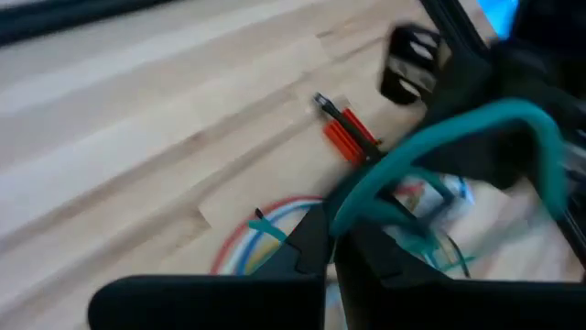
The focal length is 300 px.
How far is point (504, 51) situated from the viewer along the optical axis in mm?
165

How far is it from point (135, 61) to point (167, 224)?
16.5 centimetres

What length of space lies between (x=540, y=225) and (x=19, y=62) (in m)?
0.77

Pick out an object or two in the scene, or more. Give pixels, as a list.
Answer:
- cord [341,217]

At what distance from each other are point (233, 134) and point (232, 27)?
0.13 meters

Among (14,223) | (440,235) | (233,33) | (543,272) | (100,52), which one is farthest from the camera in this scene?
(543,272)

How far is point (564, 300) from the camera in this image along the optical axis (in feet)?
0.11

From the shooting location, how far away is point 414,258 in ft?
0.21

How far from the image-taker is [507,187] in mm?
159

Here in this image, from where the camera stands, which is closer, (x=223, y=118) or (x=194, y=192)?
(x=194, y=192)

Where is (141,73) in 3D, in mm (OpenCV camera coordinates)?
(-154, -94, 294)

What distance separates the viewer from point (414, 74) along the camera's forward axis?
8.56 inches

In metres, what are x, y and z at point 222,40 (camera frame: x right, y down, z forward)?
(-0.084, -0.147, 0.342)

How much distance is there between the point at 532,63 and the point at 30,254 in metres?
0.36

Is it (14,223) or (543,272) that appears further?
(543,272)

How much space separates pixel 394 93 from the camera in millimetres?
240

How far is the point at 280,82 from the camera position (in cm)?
36.3

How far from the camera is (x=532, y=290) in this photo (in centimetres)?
3.4
